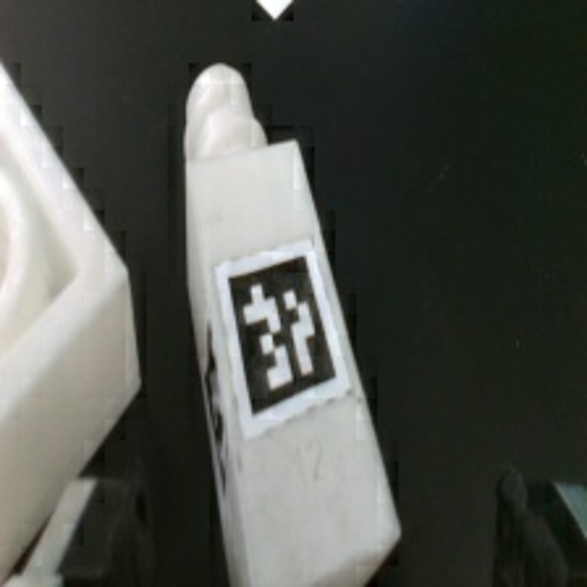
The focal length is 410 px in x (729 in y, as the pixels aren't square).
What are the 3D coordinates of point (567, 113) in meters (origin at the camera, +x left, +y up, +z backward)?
(-0.130, 0.047, -0.200)

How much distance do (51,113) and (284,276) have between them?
0.302 feet

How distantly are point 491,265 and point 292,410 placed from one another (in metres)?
0.10

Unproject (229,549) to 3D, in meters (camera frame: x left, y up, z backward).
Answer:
(0.016, -0.034, -0.098)

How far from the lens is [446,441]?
0.419 feet

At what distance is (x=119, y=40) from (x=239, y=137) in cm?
7.0

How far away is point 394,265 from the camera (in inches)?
5.75

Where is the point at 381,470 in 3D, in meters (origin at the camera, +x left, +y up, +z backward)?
(-0.017, -0.021, -0.086)

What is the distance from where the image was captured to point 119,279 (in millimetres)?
87

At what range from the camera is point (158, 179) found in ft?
0.45

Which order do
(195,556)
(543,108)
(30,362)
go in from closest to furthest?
(30,362) → (195,556) → (543,108)

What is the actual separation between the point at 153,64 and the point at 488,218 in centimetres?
13.3

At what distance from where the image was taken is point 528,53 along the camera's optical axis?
0.21 m

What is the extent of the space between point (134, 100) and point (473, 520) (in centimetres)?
13.4

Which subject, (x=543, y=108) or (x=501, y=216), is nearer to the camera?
(x=501, y=216)

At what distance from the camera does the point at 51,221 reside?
0.292 feet

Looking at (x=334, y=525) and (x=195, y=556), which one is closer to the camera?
(x=334, y=525)

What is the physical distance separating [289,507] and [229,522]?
0.069ft

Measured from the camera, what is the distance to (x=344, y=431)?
8.8 cm

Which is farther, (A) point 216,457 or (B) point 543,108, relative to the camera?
(B) point 543,108

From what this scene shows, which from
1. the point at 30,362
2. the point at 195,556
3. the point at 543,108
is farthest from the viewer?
the point at 543,108

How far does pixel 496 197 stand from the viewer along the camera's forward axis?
16.9cm

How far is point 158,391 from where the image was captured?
11.4 centimetres
